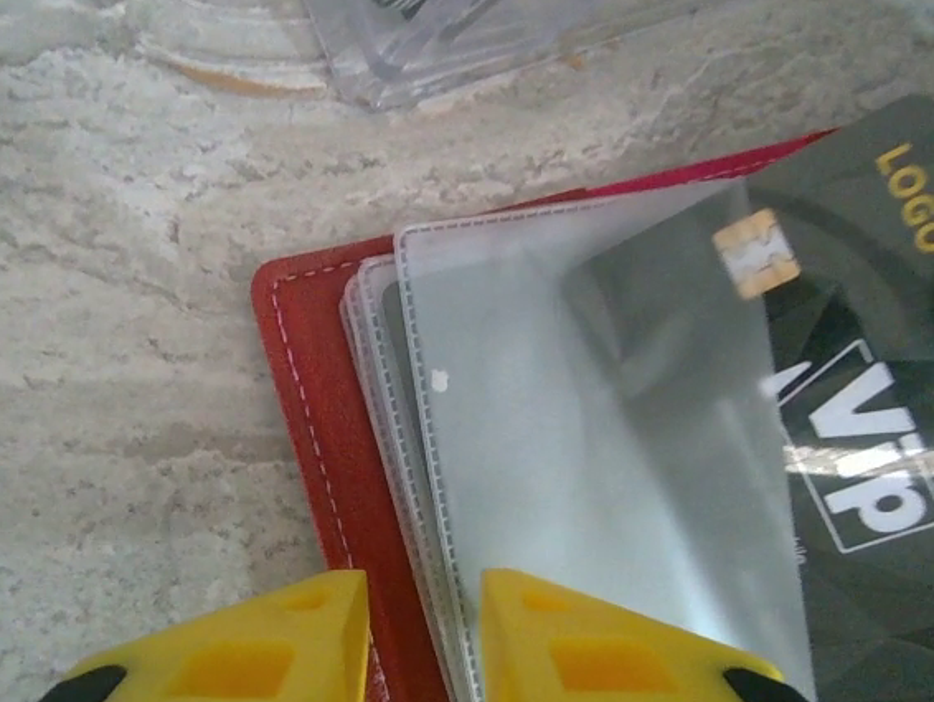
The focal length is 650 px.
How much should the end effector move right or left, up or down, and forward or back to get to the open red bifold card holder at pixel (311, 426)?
left by 17 millimetres, up by 19 millimetres, forward by 17 millimetres
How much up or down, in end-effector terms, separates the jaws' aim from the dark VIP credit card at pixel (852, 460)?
up by 19 millimetres
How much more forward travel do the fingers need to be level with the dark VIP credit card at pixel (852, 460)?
9 millimetres
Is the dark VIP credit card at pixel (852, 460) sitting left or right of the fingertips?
right
